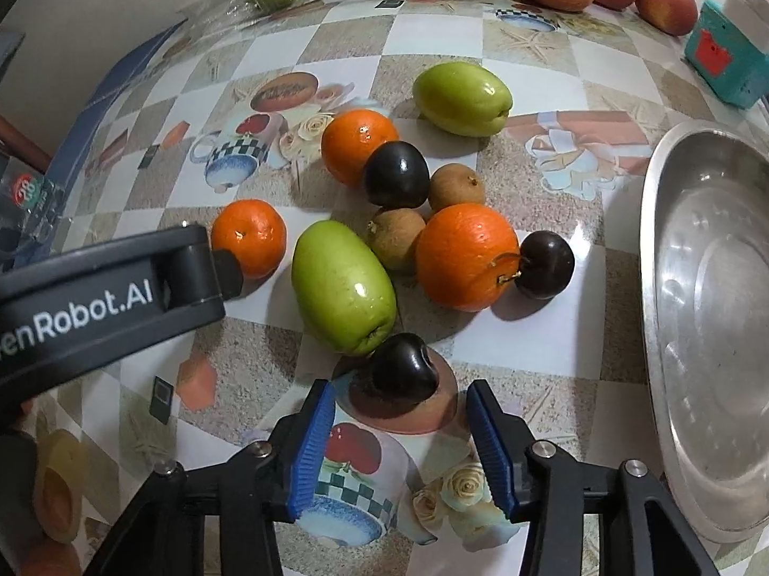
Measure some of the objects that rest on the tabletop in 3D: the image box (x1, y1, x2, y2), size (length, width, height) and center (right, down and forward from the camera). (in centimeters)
- orange citrus fruit: [416, 203, 520, 312]; [3.6, 3.4, 3.6]; [3.1, -0.8, 12.1] cm
- green jujube fruit: [413, 62, 513, 137]; [4.8, 3.3, 3.5]; [3.7, -9.0, 14.2] cm

